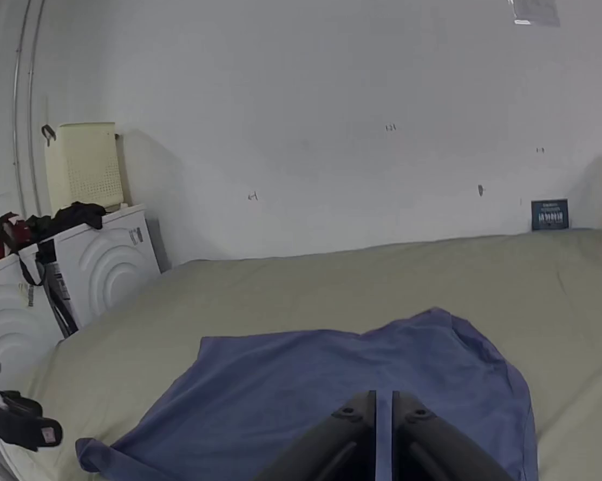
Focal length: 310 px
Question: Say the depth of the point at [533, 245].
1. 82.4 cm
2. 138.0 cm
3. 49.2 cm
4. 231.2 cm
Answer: 1

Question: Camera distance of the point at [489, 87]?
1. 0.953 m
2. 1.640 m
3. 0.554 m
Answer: 1

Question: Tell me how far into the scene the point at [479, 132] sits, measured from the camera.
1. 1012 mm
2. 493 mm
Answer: 1

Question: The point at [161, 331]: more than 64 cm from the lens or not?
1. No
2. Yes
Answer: 2

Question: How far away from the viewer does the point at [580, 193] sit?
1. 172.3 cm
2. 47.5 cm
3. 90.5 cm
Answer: 3

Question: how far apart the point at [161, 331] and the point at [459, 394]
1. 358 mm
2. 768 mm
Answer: 2

